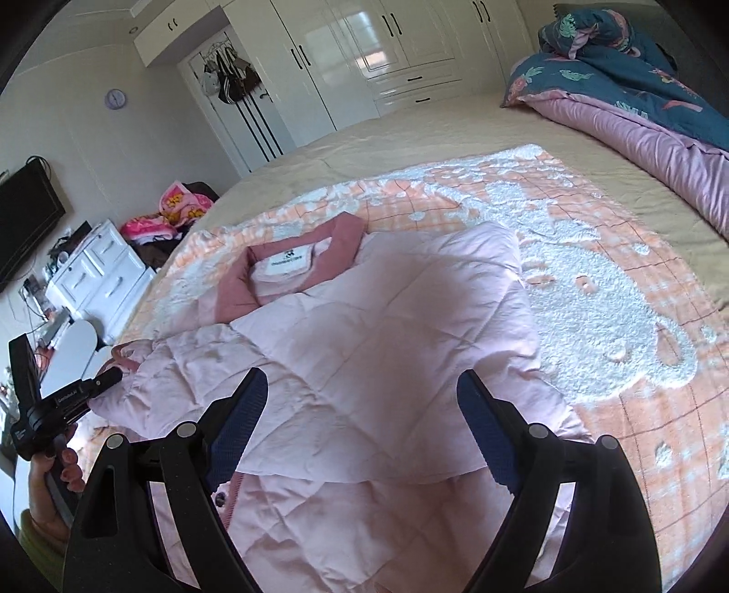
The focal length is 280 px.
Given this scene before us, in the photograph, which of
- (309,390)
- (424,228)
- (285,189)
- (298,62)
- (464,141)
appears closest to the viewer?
(309,390)

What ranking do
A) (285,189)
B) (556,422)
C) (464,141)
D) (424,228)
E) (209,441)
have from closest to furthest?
1. (209,441)
2. (556,422)
3. (424,228)
4. (464,141)
5. (285,189)

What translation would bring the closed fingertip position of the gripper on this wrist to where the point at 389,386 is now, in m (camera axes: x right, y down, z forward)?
(0.015, 0.016, 0.035)

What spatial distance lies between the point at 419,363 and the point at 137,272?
5.744 feet

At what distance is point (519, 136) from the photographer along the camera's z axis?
1.737ft

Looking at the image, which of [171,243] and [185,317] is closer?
[185,317]

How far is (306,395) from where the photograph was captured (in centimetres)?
17.7

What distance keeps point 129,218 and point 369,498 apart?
2333mm

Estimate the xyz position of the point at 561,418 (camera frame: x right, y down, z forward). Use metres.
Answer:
(0.120, 0.072, 0.126)

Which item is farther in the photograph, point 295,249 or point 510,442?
point 295,249

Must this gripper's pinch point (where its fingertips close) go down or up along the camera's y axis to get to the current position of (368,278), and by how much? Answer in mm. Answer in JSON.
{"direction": "up", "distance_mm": 54}

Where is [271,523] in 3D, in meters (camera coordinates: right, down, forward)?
(-0.066, 0.162, 0.147)

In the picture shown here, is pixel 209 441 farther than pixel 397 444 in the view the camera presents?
No

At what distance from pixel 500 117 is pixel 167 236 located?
1.856m

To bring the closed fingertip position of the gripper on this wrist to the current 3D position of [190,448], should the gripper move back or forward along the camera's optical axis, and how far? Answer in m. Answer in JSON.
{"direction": "back", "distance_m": 0.069}

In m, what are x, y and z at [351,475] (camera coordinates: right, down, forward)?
(-0.006, 0.098, 0.134)

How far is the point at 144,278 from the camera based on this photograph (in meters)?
1.286

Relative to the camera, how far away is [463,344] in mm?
165

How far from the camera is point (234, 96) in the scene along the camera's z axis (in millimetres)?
2185

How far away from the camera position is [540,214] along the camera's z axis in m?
0.299

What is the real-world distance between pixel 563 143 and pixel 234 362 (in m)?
0.738

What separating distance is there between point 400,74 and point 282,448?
255.2cm

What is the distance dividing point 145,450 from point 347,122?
258.5 cm

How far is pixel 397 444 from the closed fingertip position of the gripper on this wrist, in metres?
0.049

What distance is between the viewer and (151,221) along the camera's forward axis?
1417 millimetres

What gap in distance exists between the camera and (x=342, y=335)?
8.12 inches

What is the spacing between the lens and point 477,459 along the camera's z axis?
4.89 inches
